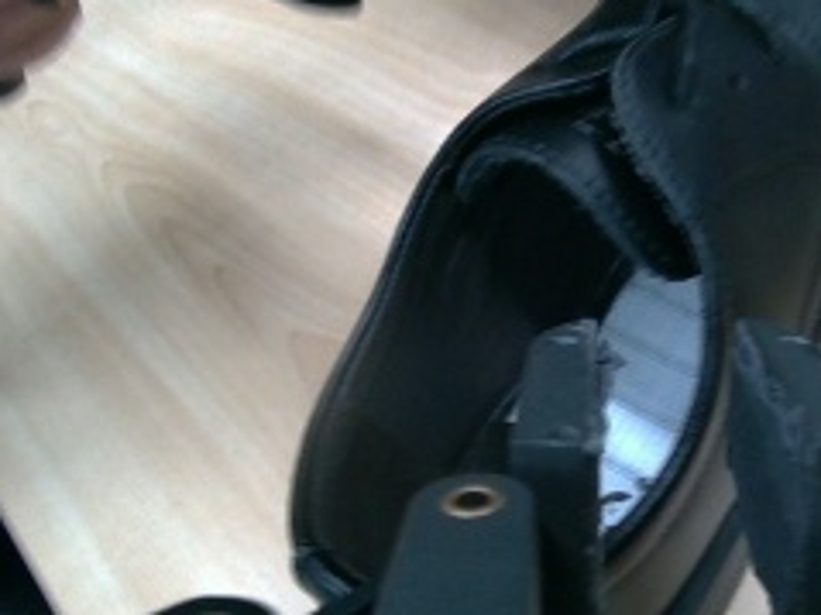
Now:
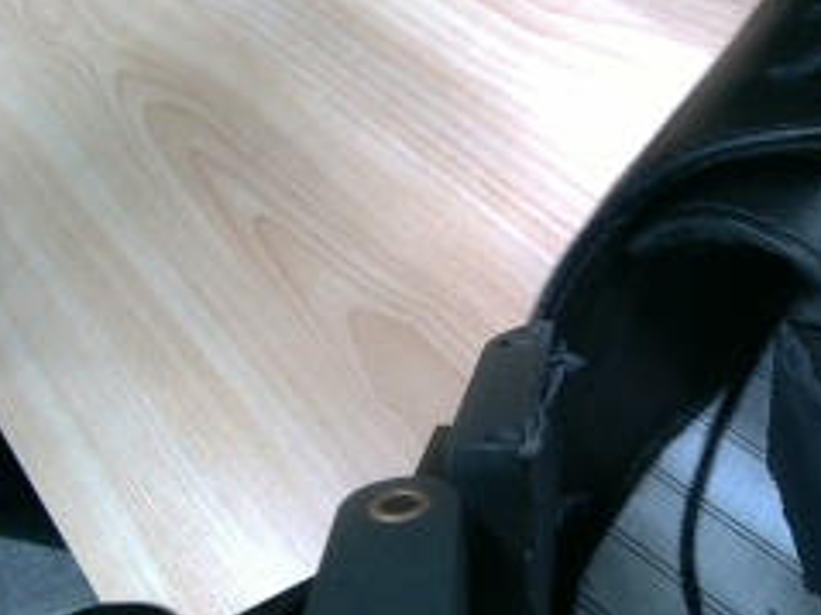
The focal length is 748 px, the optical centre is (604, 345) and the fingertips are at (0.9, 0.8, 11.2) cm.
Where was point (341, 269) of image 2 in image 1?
[284, 301]
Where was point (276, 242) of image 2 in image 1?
[231, 285]
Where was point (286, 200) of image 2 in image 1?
[241, 252]
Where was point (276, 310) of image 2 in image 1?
[228, 340]
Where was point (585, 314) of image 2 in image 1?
[440, 260]
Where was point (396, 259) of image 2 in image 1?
[330, 289]
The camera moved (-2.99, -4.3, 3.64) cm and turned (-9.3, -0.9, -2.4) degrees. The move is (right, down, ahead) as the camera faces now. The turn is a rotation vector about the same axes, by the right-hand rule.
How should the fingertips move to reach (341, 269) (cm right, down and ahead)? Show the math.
Match in image 1: (284, 301)
Lens distortion: small
Without the rotation = (284, 301) rotated by (9.3, 0.9, 2.4) degrees = (295, 164)
Parallax in y = 164 - 269 = -105 px
Pixels from centre = 164 - 345 = -181 px
Depth = (focal length · move down - pixels from centre · move ahead) / parallax = (748 · (-4.3) - (-181) · 3.64) / (-105) = (-3216.4 - (-658.84)) / (-105) = -2557.56 / (-105) = 24.4 cm
Right of the camera = (x - centre x) · depth / focal length = (341 - 604) · 24.4 / 748 = -8.6 cm
Down from the camera = (y - centre y) · depth / focal length = (269 - 345) · 24.4 / 748 = -2.5 cm
From the fingertips = (right, down, depth) - fingertips = (-8.6, -2.5, 24.4) - (0.9, 0.8, 11.2) = (-9.5, -3.3, 13.2) cm
Is that point where the fingertips would close? no
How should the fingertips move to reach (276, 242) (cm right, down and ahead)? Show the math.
Match in image 1: (231, 285)
Lens distortion: small
Without the rotation = (231, 285) rotated by (9.3, 0.9, 2.4) degrees = (241, 145)
Parallax in y = 145 - 242 = -97 px
Pixels from centre = 145 - 345 = -200 px
Depth = (focal length · move down - pixels from centre · move ahead) / parallax = (748 · (-4.3) - (-200) · 3.64) / (-97) = (-3216.4 - (-728)) / (-97) = -2488.4 / (-97) = 25.7 cm
Right of the camera = (x - centre x) · depth / focal length = (276 - 604) · 25.7 / 748 = -11.3 cm
Down from the camera = (y - centre y) · depth / focal length = (242 - 345) · 25.7 / 748 = -3.5 cm
From the fingertips = (right, down, depth) - fingertips = (-11.3, -3.5, 25.7) - (0.9, 0.8, 11.2) = (-12.2, -4.3, 14.5) cm
Is that point where the fingertips would close? no
